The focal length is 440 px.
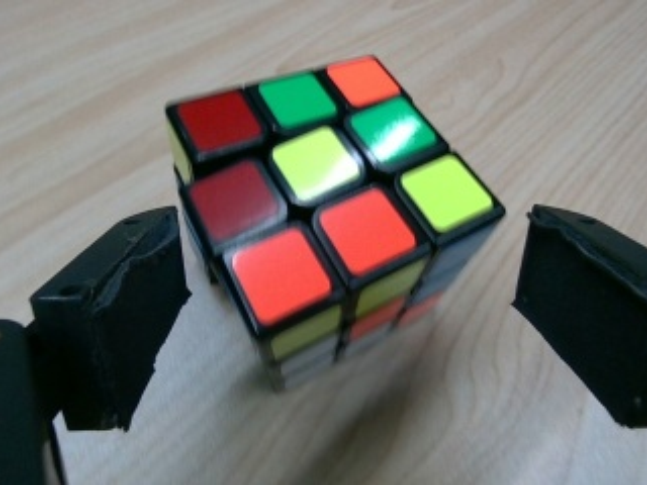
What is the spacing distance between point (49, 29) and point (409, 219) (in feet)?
0.698

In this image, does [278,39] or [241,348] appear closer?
[241,348]

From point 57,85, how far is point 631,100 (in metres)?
0.250

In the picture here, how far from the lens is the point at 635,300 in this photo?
69 mm

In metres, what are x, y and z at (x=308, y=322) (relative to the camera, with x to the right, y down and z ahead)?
(-0.003, 0.015, 0.080)

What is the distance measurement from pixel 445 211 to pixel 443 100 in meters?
0.117

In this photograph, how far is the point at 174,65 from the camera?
194 millimetres

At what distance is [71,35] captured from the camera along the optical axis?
20.3 centimetres

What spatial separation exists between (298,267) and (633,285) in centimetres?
5.5

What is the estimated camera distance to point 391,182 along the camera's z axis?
93 millimetres

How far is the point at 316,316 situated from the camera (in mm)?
80

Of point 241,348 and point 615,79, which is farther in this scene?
point 615,79

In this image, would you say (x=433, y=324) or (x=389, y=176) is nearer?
(x=389, y=176)

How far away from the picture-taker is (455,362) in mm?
128

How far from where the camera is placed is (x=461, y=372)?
0.126m

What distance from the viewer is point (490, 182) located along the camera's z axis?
0.164 meters

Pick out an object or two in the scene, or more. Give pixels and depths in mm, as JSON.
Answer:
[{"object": "puzzle cube", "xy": [328, 203], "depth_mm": 88}]

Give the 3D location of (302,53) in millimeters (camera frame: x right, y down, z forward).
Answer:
(-10, -87, 201)
